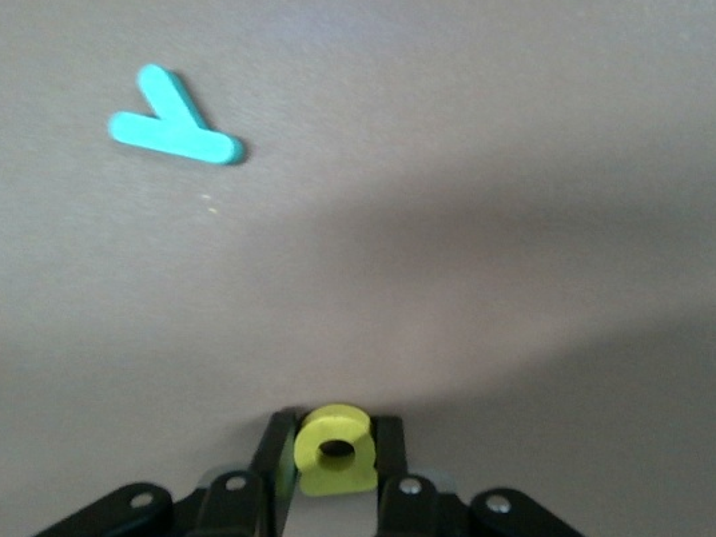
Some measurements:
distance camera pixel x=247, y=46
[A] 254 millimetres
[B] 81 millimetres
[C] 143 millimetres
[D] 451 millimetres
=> [C] 143 millimetres
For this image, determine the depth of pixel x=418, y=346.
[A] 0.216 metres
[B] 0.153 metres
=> [B] 0.153 metres
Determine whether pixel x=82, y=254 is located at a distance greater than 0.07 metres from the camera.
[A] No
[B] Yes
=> [B] Yes
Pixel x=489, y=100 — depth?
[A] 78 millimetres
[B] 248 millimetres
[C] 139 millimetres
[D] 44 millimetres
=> [C] 139 millimetres
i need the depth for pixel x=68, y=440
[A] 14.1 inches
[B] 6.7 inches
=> [B] 6.7 inches
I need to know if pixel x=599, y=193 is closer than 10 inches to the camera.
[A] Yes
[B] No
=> [A] Yes
